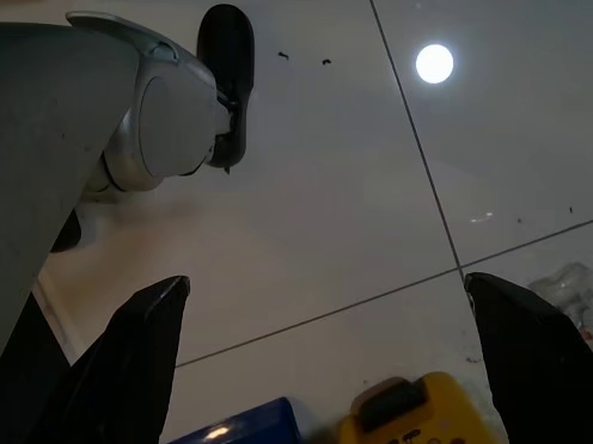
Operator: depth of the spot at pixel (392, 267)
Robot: 26.3 inches
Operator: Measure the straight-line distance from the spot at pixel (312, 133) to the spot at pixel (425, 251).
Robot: 8.7 inches
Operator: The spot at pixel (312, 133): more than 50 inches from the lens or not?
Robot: No
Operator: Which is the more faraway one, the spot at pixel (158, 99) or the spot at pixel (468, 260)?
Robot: The spot at pixel (468, 260)
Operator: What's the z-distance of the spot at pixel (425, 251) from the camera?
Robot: 26.1 inches
